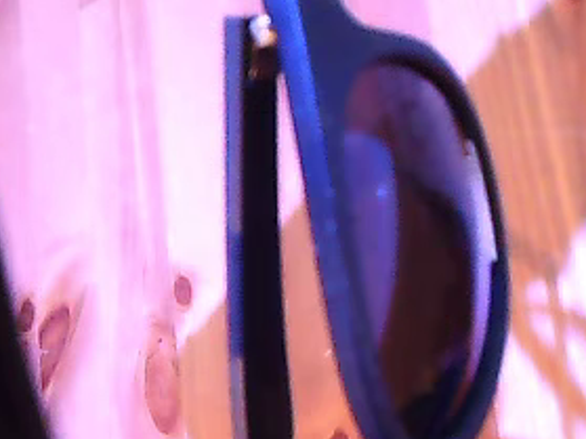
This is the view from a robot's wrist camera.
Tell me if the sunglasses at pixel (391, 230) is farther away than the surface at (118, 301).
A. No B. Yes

A

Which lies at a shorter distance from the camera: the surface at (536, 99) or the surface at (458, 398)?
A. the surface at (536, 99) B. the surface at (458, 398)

B

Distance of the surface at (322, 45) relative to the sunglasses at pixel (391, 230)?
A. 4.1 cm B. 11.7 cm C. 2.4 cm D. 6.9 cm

C

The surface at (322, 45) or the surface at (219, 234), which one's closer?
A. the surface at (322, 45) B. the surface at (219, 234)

A

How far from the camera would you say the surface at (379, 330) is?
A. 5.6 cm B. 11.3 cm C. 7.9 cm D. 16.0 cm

B

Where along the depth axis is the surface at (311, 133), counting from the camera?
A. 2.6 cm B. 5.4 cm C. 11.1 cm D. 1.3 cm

C

